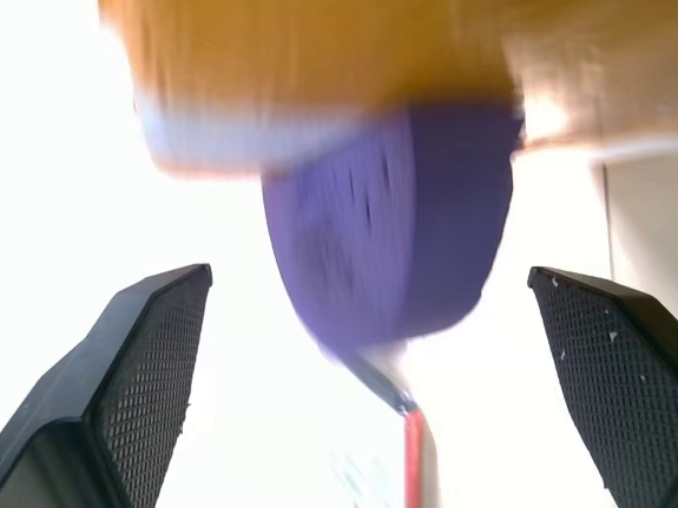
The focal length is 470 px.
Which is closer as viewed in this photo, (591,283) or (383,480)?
(591,283)

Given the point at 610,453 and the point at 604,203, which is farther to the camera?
the point at 604,203

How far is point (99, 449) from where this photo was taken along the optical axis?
0.191ft

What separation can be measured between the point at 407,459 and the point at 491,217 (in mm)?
310

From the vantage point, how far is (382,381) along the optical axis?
0.395 m

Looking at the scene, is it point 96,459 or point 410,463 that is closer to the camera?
point 96,459

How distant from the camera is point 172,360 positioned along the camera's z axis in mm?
81

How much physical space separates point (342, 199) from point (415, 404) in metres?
0.300

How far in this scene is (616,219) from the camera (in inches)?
7.70

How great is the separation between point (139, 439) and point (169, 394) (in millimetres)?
11

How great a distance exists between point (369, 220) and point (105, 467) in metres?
0.056

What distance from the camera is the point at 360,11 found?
70 mm

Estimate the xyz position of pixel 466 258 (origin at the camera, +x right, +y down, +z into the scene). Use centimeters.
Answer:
(2.3, 0.1, 8.5)

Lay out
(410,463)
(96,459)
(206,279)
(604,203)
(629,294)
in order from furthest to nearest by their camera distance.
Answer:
1. (410,463)
2. (604,203)
3. (206,279)
4. (629,294)
5. (96,459)

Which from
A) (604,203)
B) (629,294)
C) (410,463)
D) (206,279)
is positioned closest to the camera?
(629,294)

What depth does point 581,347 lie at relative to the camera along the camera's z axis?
86 millimetres

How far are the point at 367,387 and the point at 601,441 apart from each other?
320 mm

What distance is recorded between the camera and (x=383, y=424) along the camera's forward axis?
1.208 feet

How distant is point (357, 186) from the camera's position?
0.088 m

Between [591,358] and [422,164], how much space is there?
0.152ft

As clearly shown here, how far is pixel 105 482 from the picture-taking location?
6.0cm

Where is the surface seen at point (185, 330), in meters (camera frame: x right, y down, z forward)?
(-0.029, 0.015, 0.088)

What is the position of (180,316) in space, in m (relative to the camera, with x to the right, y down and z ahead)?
(-0.029, 0.012, 0.086)
